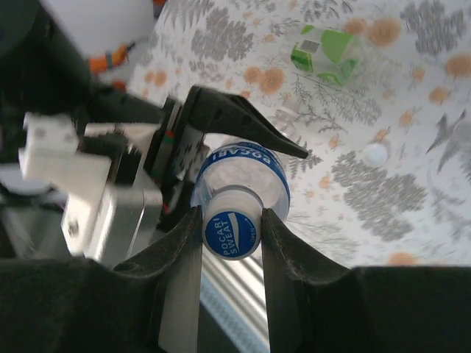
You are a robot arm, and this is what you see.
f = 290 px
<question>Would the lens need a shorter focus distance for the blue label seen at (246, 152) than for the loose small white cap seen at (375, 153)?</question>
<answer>yes</answer>
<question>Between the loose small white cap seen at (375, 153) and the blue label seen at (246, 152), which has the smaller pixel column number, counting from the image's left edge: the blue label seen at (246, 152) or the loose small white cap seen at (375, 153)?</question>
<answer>the blue label</answer>
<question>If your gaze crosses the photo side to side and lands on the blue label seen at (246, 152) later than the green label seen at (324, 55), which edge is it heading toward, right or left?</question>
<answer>left</answer>
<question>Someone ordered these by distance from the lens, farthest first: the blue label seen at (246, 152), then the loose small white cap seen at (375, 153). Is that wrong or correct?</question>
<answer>wrong</answer>
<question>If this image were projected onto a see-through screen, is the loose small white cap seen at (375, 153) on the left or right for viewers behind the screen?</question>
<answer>left</answer>
